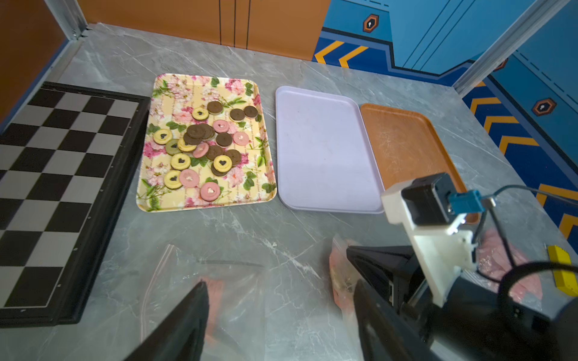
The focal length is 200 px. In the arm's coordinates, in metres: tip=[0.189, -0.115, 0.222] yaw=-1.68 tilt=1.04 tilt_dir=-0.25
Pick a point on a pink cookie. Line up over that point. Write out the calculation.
Pink cookie: at (209, 189)
Where the gripper would land: (244, 304)
Error right in the image ≈ -0.072 m
Error up in the image ≈ 0.149 m
Image right, in the arm's axes = (cos(yaw), sin(yaw)) = (cos(-1.68), sin(-1.68)) = (-0.109, -0.994)
Image up, in the arm's axes = (-sin(yaw), cos(yaw)) = (0.994, -0.109)
Move = error right × image right + error up × image up = -0.072 × (-0.109, -0.994) + 0.149 × (0.994, -0.109) = (0.156, 0.055) m
Goal = tip + move = (0.189, -0.115) + (0.156, 0.055) = (0.345, -0.060) m
Distance to move = √(0.156² + 0.055²) = 0.165 m
Lined up already (within 0.02 m)? 0.165 ≥ 0.02, so no
